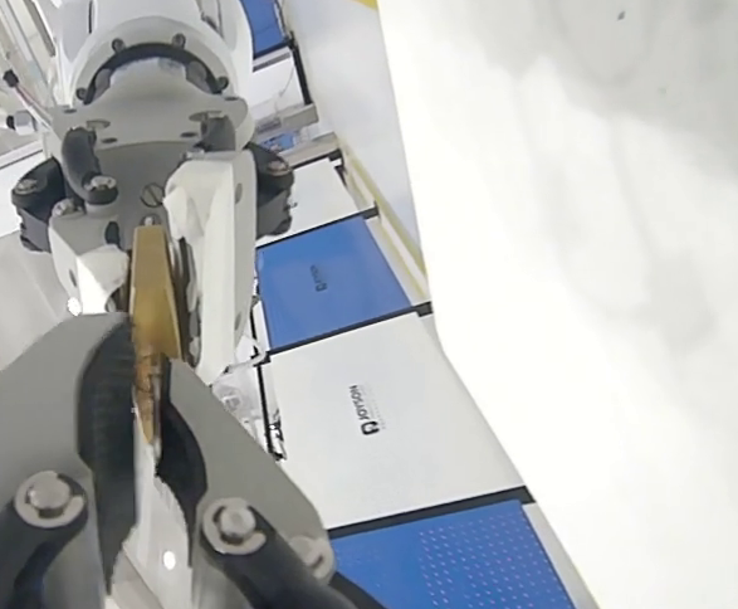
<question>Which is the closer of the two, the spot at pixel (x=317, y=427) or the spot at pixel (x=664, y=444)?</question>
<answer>the spot at pixel (x=664, y=444)</answer>
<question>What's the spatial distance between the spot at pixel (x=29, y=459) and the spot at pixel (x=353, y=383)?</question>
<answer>roughly 134.0 in</answer>
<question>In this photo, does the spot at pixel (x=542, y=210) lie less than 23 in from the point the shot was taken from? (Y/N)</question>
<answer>Y</answer>
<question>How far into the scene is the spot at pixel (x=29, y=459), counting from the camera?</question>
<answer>roughly 3.3 in</answer>
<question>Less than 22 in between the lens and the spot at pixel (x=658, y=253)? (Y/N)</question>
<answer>Y</answer>
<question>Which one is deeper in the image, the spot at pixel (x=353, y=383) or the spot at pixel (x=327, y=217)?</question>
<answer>the spot at pixel (x=327, y=217)</answer>
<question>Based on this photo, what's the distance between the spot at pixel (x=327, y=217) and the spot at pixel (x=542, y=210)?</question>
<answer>roughly 183.0 in</answer>
